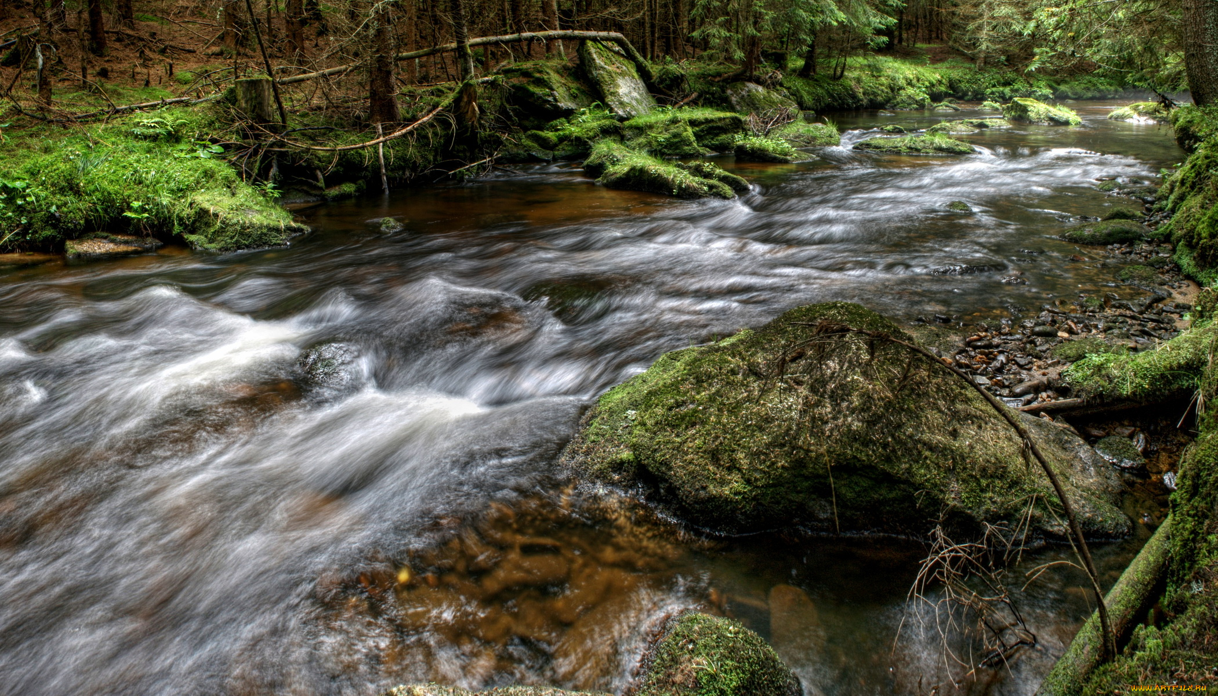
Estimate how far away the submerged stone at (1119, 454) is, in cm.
378.1
